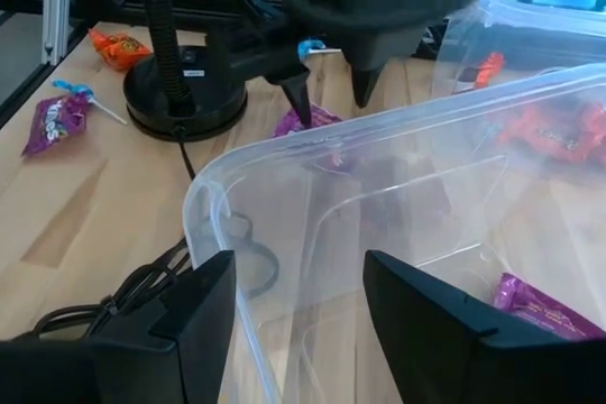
Operator: Does nudging the orange candy seen at [122, 51] toward the left edge of the picture mean closing in on the packet seen at [522, 301] sideways? Return JSON.
Robot: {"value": "no"}
Operator: Flicking between left and right images of a stereo camera here, which would appear to jump less: the packet seen at [522, 301] or the orange candy seen at [122, 51]? Return JSON.
Robot: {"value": "the orange candy"}
Operator: Is the packet seen at [522, 301]'s pixel x-coordinate greater than half the image width? Return JSON.
Robot: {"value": "yes"}
Operator: Trimming the picture strip by strip from its top, does the orange candy seen at [122, 51] survive longer than the packet seen at [522, 301]? Return JSON.
Robot: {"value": "no"}
